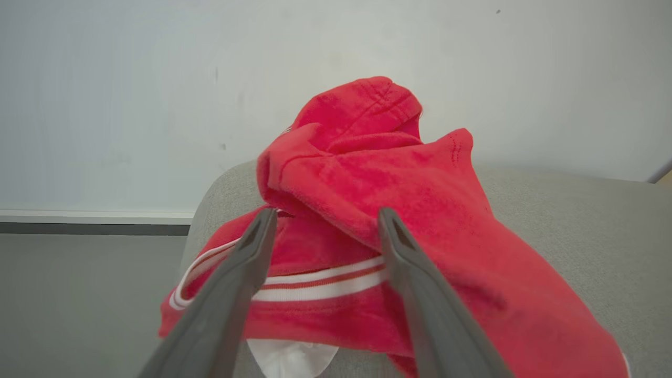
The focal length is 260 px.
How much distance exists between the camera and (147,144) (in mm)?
416

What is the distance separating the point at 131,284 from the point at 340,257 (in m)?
0.538

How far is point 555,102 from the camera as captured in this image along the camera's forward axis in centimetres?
44.6

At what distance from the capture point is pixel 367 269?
0.409 ft

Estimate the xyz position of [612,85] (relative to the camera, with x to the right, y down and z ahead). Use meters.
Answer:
(0.509, -0.229, 0.431)

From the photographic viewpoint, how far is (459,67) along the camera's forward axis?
0.387m

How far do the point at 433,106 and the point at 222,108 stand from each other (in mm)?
346

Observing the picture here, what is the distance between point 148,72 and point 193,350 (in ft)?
1.414

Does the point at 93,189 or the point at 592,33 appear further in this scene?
the point at 93,189

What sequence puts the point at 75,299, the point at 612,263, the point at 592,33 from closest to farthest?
the point at 612,263
the point at 592,33
the point at 75,299

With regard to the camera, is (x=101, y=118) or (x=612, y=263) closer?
(x=612, y=263)

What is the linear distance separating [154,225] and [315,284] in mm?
567

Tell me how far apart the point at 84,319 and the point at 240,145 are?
40.9cm

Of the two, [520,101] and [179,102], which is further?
[520,101]

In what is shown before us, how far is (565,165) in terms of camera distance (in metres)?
0.565

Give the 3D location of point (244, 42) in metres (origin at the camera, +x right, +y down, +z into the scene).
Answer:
(-0.124, -0.225, 0.333)

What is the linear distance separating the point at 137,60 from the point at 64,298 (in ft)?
1.437

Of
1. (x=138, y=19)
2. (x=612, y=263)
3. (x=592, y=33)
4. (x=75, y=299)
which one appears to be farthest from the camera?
(x=75, y=299)

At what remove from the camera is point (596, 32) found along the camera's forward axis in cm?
36.2

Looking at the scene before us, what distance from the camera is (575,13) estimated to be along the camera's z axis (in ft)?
1.121

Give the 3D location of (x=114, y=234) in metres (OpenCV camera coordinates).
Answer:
(-0.480, 0.053, 0.530)

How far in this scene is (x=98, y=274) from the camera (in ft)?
1.541

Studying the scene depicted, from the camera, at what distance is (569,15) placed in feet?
1.125
